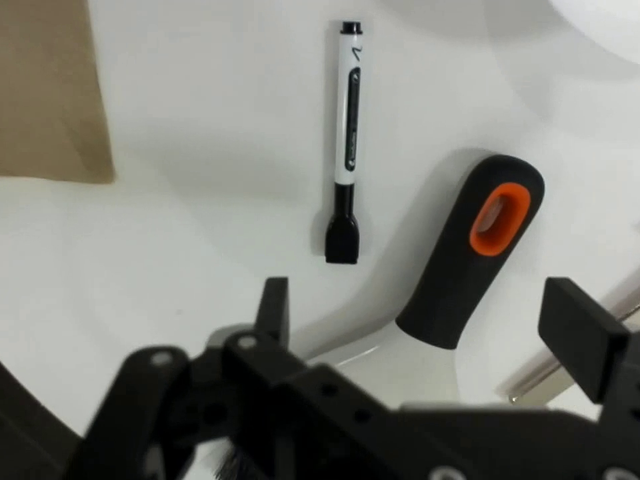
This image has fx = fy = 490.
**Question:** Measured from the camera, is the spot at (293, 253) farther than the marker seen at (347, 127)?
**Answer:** yes

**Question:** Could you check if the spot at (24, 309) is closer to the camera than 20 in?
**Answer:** yes

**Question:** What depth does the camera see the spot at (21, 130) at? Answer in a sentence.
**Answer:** The photo places the spot at (21, 130) at a depth of 10 in.

